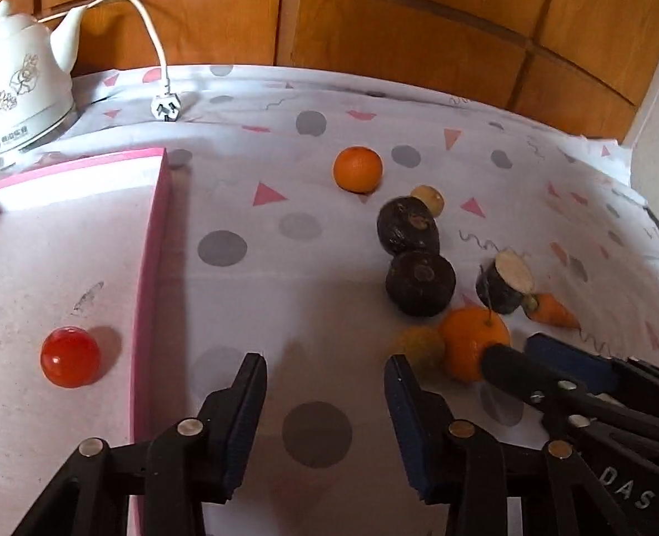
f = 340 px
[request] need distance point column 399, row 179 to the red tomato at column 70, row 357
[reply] In the real scene, point column 399, row 179 and the red tomato at column 70, row 357 are separated by 28.5 centimetres, point to point.
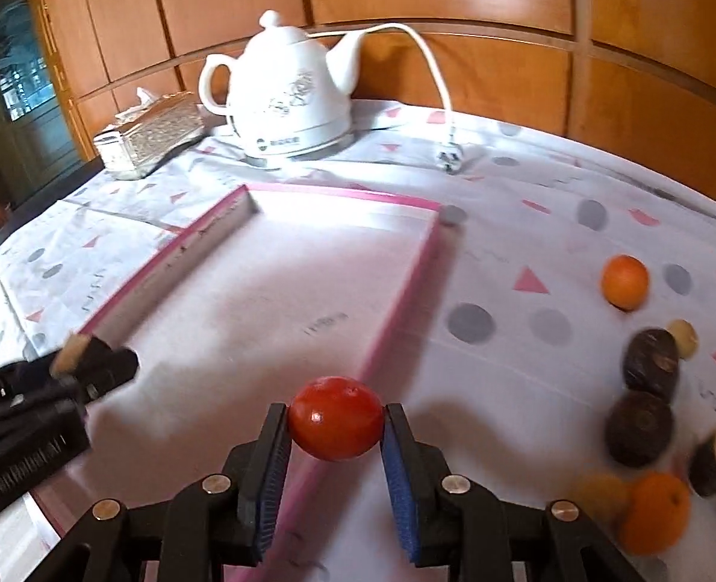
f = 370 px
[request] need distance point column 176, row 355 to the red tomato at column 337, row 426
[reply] In the real scene, point column 176, row 355 and the red tomato at column 337, row 426 are separated by 15.6 centimetres, point to point.
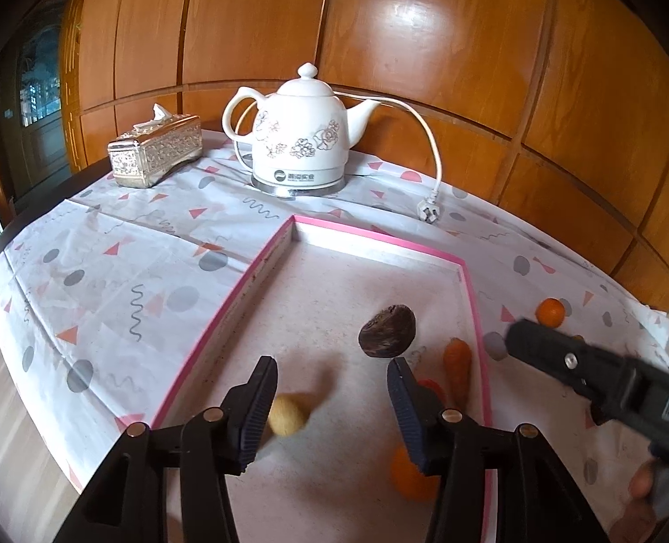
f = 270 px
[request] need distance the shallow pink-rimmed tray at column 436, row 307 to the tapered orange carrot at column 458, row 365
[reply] In the real scene, the shallow pink-rimmed tray at column 436, row 307 and the tapered orange carrot at column 458, row 365 are separated by 7.5 centimetres, point to point.
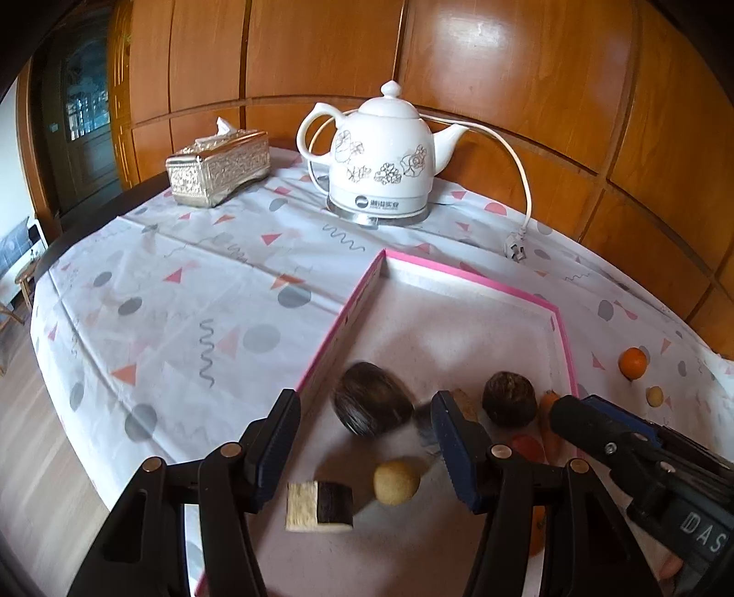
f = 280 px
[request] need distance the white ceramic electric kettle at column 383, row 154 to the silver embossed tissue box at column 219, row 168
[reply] In the real scene, the white ceramic electric kettle at column 383, row 154 and the silver embossed tissue box at column 219, row 168 are separated by 26.7 centimetres, point to point.
